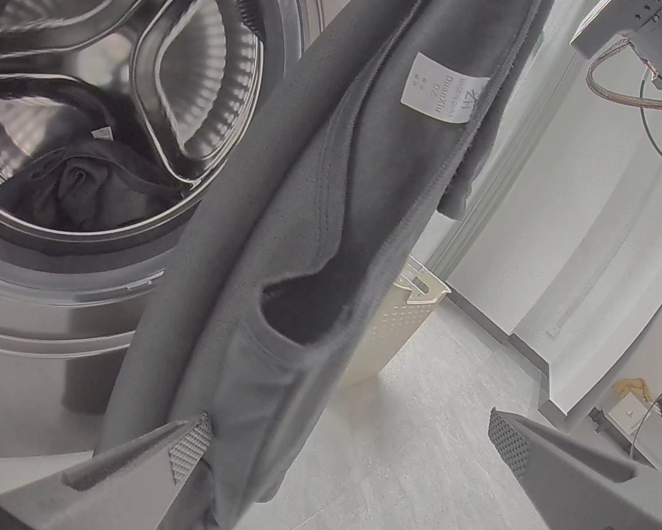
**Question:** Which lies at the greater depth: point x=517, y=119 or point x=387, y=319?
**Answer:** point x=517, y=119

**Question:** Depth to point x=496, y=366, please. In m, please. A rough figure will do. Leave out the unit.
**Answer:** 1.6

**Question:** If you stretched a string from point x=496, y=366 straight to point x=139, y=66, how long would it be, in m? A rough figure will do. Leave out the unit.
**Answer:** 2.0

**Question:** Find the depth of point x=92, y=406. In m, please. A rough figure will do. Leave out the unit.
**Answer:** 0.3

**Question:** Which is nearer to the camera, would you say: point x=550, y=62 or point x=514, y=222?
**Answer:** point x=550, y=62

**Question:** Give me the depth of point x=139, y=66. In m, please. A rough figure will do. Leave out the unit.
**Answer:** 0.3

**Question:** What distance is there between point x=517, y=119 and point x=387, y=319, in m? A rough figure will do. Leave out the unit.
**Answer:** 1.7

